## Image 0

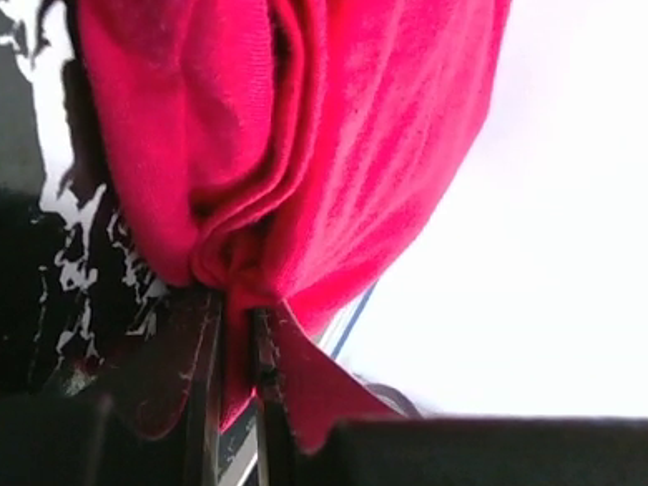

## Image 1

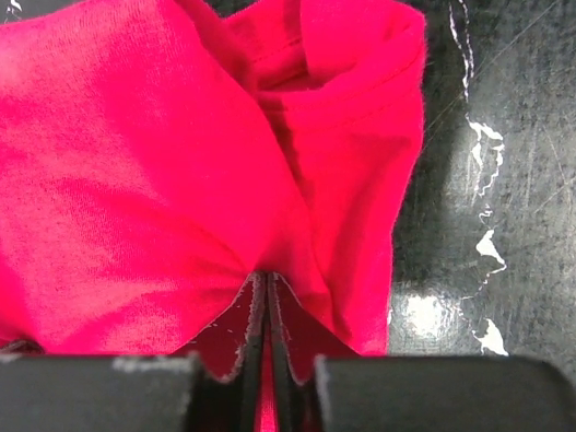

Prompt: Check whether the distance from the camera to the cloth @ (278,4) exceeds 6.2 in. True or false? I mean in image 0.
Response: False

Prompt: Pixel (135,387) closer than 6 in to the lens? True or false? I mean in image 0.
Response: True

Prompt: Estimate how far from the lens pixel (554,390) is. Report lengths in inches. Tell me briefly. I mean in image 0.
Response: Its depth is about 22.7 in.

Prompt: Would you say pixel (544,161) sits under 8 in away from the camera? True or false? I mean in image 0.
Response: False

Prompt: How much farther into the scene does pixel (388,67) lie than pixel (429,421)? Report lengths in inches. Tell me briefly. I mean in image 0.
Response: Roughly 3.0 in farther from the camera.

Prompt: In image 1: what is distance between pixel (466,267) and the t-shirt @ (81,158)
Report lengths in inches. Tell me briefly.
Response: I get 4.9 in.

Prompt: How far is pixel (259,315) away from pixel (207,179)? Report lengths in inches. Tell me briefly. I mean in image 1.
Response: roughly 1.7 in

